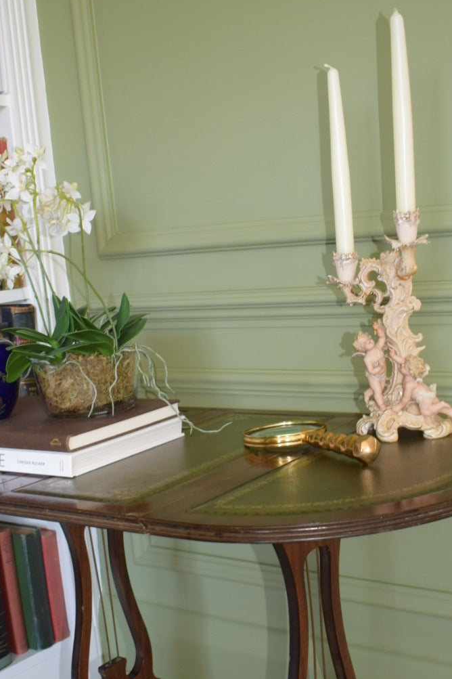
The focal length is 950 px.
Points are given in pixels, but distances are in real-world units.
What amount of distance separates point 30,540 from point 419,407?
1.03 metres

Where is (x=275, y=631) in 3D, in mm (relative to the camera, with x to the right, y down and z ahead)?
(102, 607, 1948)

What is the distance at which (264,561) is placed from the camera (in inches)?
76.6

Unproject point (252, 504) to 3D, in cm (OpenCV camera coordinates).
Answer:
(3, 21, 122)

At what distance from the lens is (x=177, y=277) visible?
1.98 meters

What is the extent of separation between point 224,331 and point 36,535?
2.15ft

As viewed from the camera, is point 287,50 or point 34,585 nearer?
point 287,50

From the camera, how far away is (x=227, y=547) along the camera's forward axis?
2.00m

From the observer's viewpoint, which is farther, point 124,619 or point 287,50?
point 124,619

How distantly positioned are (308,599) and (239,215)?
77 centimetres

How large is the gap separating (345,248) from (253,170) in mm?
442

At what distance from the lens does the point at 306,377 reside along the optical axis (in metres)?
1.83

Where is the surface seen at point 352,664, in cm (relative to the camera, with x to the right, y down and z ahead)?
(24, 62, 180)

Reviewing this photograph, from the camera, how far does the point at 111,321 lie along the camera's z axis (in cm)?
162

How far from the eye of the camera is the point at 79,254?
2.14 metres

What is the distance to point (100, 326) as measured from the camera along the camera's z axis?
164 centimetres

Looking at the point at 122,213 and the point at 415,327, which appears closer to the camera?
the point at 415,327

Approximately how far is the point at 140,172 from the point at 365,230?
1.78 feet

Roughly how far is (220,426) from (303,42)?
0.70 metres

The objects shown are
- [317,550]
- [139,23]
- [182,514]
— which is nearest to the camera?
[182,514]

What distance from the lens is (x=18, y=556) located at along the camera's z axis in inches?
82.2

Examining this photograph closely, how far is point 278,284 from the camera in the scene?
184 cm

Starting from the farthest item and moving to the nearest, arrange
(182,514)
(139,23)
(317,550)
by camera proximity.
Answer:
(139,23) > (317,550) > (182,514)
